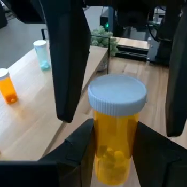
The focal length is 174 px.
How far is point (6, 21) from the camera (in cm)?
307.9
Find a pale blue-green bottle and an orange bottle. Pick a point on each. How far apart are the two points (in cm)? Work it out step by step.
Pale blue-green bottle: pixel (41, 54), depth ≈ 36.9 cm
Orange bottle: pixel (6, 85), depth ≈ 28.8 cm
Difference across the image ≈ 7.8 cm
Depth difference = 36.9 - 28.8 = 8.1 cm
Distance = sqrt(difference across the image^2 + depth difference^2) = sqrt(7.8^2 + 8.1^2) = 11.2 cm
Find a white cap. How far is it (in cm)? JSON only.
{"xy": [117, 96], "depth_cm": 8.0}
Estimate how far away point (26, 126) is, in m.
0.277
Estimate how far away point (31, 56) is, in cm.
43.4
